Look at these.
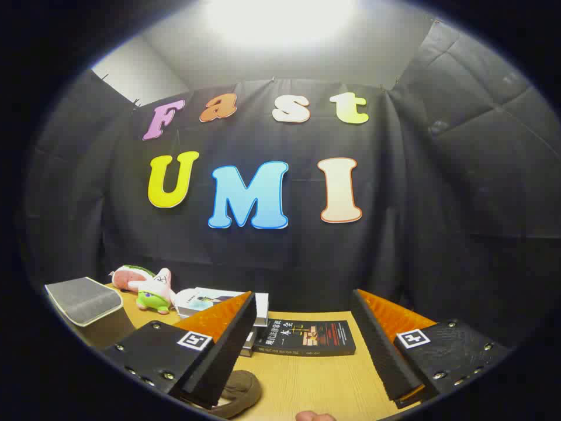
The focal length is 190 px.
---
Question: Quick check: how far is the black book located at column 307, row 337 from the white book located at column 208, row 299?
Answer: About 29.5 centimetres

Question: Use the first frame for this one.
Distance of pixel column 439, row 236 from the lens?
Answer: About 54.6 centimetres

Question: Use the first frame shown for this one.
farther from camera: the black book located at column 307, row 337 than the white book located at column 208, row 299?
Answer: Nope

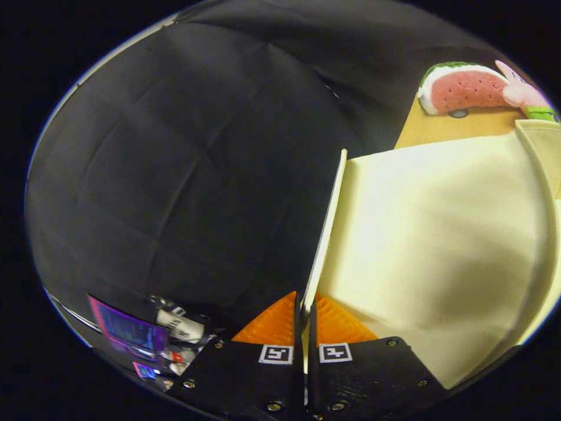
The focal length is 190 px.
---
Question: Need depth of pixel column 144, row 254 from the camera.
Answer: About 49.6 centimetres

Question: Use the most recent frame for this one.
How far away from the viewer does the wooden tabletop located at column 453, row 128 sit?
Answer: About 24.7 centimetres

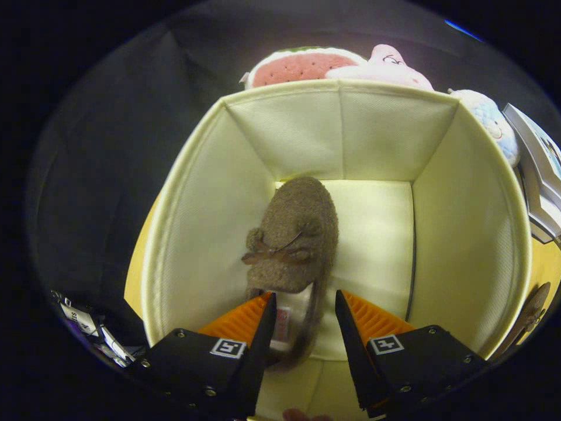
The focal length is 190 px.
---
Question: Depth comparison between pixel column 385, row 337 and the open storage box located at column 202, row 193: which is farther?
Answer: The open storage box located at column 202, row 193

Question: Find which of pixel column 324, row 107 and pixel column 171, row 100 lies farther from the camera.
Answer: Pixel column 171, row 100

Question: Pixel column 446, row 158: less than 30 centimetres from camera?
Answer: Yep

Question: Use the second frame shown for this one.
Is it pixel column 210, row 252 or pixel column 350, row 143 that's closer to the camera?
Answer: Pixel column 210, row 252

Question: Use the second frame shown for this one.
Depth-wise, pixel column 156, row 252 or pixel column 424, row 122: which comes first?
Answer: Pixel column 424, row 122

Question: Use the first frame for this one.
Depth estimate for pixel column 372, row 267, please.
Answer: About 71.9 centimetres

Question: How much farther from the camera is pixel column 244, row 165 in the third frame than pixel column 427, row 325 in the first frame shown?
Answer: 10.3 centimetres

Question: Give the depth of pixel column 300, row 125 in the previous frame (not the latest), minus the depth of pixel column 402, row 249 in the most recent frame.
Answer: 43.8 centimetres

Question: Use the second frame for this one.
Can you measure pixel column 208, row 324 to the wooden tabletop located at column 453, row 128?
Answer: About 96.2 centimetres

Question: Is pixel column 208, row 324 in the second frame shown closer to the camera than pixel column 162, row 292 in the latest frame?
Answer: Nope

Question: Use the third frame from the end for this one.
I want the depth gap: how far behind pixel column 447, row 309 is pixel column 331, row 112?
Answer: About 44.9 centimetres

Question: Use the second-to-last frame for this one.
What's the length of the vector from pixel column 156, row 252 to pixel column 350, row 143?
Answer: About 85.7 centimetres

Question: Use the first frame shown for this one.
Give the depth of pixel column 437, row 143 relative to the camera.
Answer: About 55.4 centimetres

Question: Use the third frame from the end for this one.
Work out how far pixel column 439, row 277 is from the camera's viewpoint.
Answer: About 50.5 centimetres

